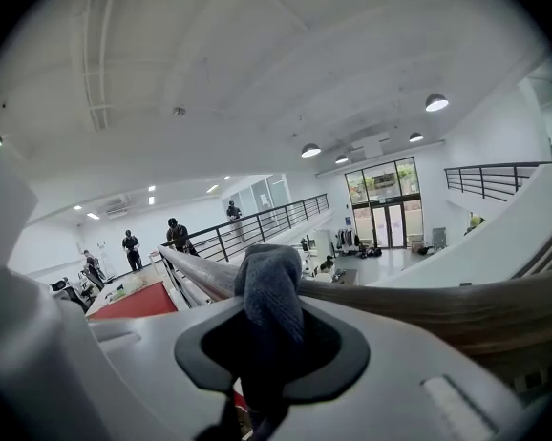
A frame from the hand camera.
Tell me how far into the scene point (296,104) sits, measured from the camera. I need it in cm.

298.6

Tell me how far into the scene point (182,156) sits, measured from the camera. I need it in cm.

255.2

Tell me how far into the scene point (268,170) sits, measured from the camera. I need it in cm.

450.2

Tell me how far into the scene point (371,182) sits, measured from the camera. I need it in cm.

626.7

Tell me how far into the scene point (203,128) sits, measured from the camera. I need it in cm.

253.7

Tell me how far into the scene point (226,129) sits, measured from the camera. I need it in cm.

291.0

